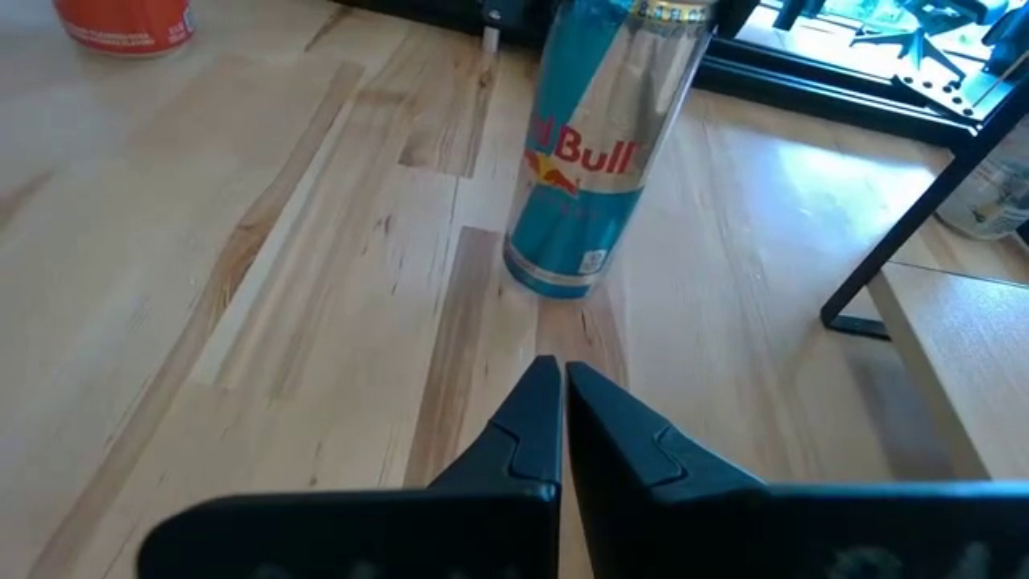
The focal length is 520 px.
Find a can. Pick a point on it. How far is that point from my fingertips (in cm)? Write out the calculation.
Where the fingertips would meet: pixel (574, 380), depth ~ 10.9 cm
Can: pixel (627, 45), depth ~ 16.3 cm
Ahead = object depth - fingertip depth = 16.3 - 10.9 = 5.4 cm
Right of the fingertips ~ 2.2 cm
Down from the fingertips ~ -9.6 cm
Total distance = sqrt(ahead**2 + right**2 + down**2) = sqrt(5.4**2 + 2.2**2 + (-9.6)**2) = 11.2 cm
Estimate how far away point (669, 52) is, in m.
0.165
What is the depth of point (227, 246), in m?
0.238
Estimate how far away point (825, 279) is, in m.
0.310
